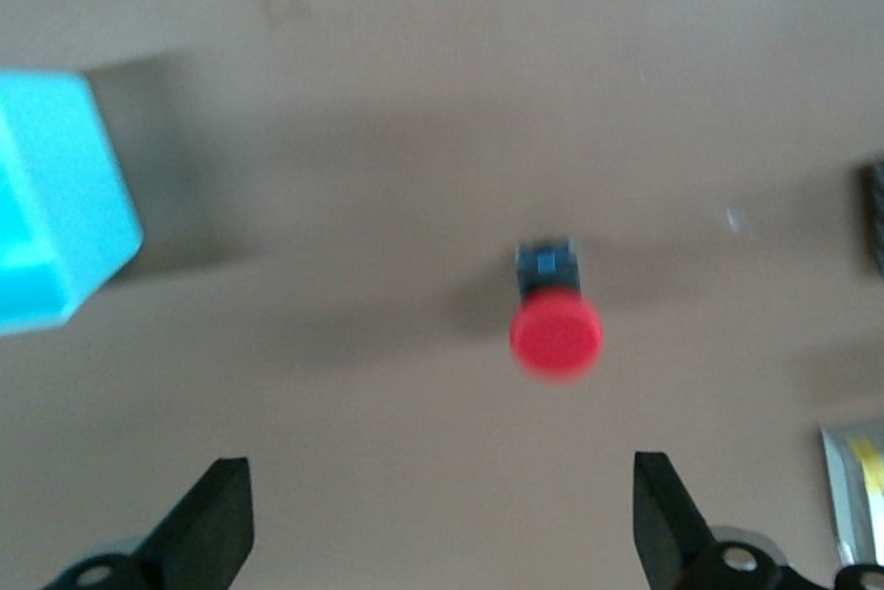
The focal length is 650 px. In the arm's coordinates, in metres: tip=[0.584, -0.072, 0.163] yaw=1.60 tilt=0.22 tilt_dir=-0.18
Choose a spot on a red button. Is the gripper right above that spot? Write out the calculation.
Red button: pixel (557, 330)
Where the gripper would land: (481, 241)
Error right in the picture ≈ 0.035 m
Error up in the picture ≈ -0.015 m
Picture right, in the arm's axes = (cos(yaw), sin(yaw)) = (cos(1.60), sin(1.60)) = (-0.029, 1.000)
Picture up, in the arm's axes = (-sin(yaw), cos(yaw)) = (-1.000, -0.029)
Move = error right * picture right + error up * picture up = 0.035 * (-0.029, 1.000) + (-0.015) * (-1.000, -0.029) = (0.014, 0.035) m
Goal = tip + move = (0.584, -0.072) + (0.014, 0.035) = (0.598, -0.037) m
Length of the move = sqrt(0.014^2 + 0.035^2) = 0.038 m
Lined up (within 0.02 m)? 0.038 >= 0.02, so no
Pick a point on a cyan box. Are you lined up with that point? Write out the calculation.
Cyan box: pixel (40, 216)
Where the gripper would land: (481, 241)
Error right in the picture ≈ -0.178 m
Error up in the picture ≈ 0.034 m
Picture right, in the arm's axes = (cos(yaw), sin(yaw)) = (cos(1.60), sin(1.60)) = (-0.029, 1.000)
Picture up, in the arm's axes = (-sin(yaw), cos(yaw)) = (-1.000, -0.029)
Move = error right * picture right + error up * picture up = -0.178 * (-0.029, 1.000) + 0.034 * (-1.000, -0.029) = (-0.029, -0.179) m
Goal = tip + move = (0.584, -0.072) + (-0.029, -0.179) = (0.555, -0.251) m
Length of the move = sqrt((-0.029)^2 + (-0.179)^2) = 0.181 m
Lined up (within 0.02 m)? 0.181 >= 0.02, so no
